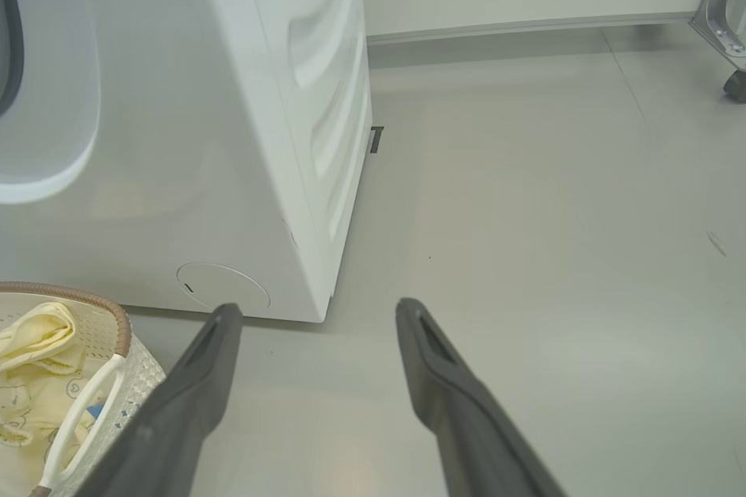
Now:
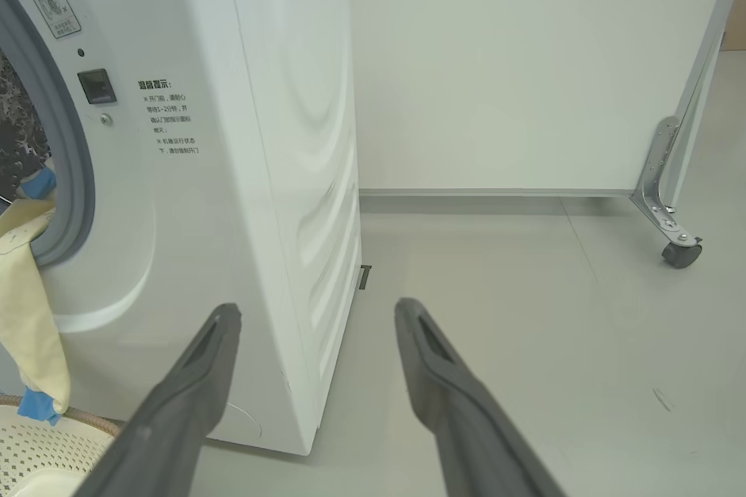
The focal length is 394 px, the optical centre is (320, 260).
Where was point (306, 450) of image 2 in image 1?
[320, 318]
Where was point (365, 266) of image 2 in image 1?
[376, 128]
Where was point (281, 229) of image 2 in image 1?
[262, 24]
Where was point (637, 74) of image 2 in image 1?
out of view
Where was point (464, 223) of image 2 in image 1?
[491, 70]
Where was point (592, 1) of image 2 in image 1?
out of view
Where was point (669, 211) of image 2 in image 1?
[737, 34]
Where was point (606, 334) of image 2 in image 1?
[657, 177]
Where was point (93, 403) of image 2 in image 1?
[91, 286]
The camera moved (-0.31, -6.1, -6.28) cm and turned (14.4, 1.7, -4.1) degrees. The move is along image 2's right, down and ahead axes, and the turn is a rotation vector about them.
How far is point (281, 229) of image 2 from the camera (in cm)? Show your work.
Match in image 1: (262, 24)
Lens distortion: small
Without the rotation = (262, 24) rotated by (-14.4, -1.7, 4.1) degrees = (269, 139)
Parallax in y = 139 - 229 = -90 px
Pixels from centre = 139 - 260 = -121 px
Depth = (focal length * move down - pixels from centre * move ahead) / parallax = (394 * (-6.1) - (-121) * (-6.28)) / (-90) = (-2403.4 - 759.88) / (-90) = -3163.28 / (-90) = 35.1 cm
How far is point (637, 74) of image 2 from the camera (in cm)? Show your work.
Match in image 1: out of view, so can't triangulate
Depth by eye ~ 68.5 cm
